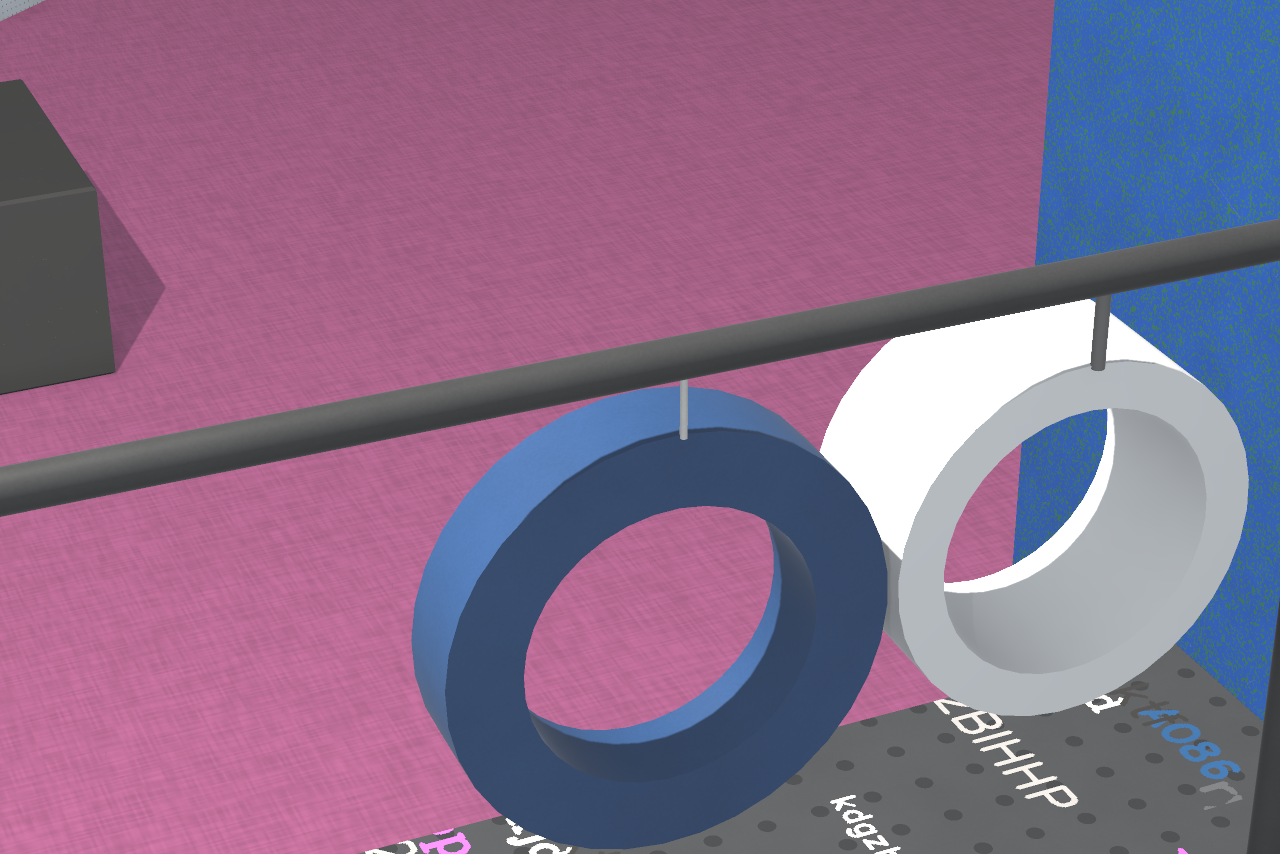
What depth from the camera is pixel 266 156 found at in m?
3.924

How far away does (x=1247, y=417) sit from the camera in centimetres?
239.8

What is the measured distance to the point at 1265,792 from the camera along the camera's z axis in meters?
0.756

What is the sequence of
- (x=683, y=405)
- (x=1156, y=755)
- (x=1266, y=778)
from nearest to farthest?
(x=683, y=405), (x=1266, y=778), (x=1156, y=755)

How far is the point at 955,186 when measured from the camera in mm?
3827

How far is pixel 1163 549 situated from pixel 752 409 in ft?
0.439

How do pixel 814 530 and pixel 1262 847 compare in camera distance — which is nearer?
pixel 814 530

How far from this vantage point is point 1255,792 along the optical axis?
761 millimetres

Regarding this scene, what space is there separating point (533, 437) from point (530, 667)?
2148 millimetres

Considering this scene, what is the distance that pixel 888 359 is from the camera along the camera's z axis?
0.695 meters

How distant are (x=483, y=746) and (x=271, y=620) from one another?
87.99 inches

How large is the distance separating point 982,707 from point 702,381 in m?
2.616

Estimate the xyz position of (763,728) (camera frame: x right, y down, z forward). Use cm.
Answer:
(3.0, 7.4, 67.6)

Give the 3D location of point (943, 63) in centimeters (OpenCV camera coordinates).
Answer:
(46.9, -56.2, 424.2)

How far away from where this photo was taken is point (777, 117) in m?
4.050

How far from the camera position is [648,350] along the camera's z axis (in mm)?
610

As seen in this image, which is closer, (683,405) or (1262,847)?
(683,405)

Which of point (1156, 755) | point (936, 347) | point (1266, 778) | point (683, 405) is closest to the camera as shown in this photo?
point (683, 405)

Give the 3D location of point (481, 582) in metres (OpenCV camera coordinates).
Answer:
(-0.036, 0.035, 0.622)

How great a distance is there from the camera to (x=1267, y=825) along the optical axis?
0.761 metres

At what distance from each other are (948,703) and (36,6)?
145.14 inches

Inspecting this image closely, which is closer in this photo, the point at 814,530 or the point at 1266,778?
the point at 814,530
